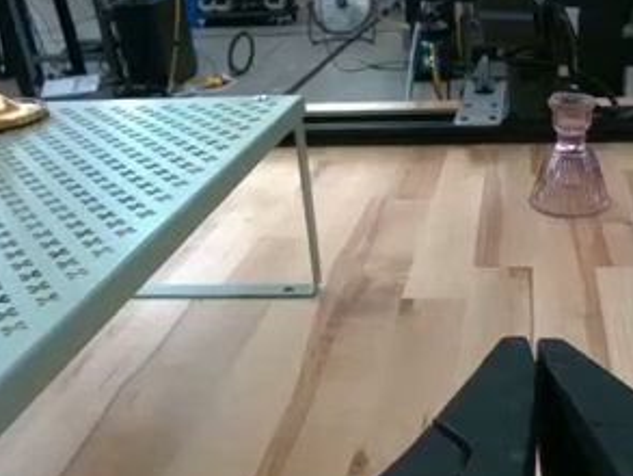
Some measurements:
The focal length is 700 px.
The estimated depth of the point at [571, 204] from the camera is 50.9 cm.
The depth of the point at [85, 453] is 35.2 cm.
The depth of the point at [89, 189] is 32.7 cm.
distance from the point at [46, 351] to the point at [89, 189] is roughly 12.0 cm
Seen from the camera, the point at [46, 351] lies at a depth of 22.2 cm.
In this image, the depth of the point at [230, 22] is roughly 411.5 cm.
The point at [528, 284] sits 42.4 cm from the camera.
